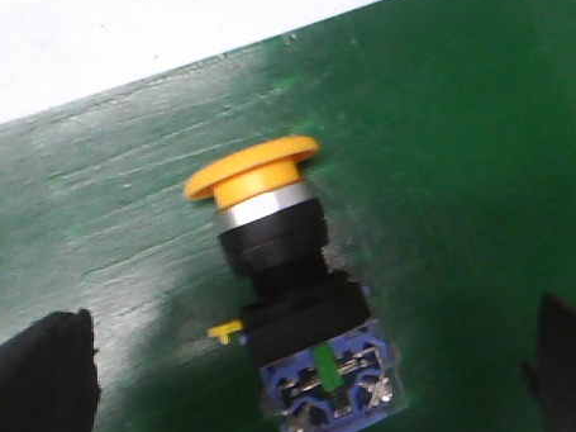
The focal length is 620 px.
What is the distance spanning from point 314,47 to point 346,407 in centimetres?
11.0

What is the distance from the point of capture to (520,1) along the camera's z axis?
0.20 meters

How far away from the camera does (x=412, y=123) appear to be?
197 mm

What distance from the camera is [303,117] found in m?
0.20

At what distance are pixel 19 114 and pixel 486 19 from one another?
17.7cm

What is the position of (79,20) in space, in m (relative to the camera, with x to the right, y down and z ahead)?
(-0.084, -0.079, 0.256)

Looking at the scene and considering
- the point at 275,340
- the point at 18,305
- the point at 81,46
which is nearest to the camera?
the point at 275,340

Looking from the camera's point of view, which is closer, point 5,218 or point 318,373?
point 318,373

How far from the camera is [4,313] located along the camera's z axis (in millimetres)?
182

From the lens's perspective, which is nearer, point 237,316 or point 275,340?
point 275,340

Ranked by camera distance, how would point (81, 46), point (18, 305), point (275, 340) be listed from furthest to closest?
point (81, 46) → point (18, 305) → point (275, 340)

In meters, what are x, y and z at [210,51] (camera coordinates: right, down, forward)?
(-0.031, -0.066, 0.250)

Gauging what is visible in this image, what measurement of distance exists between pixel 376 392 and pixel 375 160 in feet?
0.23

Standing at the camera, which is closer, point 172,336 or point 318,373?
point 318,373

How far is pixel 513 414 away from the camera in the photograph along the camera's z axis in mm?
192

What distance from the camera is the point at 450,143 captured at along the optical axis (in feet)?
0.65

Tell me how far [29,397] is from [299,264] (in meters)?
0.09

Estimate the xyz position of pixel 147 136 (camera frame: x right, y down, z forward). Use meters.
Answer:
(-0.043, -0.024, 0.191)

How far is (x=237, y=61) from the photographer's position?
196 mm

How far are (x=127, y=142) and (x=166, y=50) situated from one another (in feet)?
0.25

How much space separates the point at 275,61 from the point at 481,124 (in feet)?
0.23

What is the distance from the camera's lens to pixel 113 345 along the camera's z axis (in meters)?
0.18

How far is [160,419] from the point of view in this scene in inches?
7.12
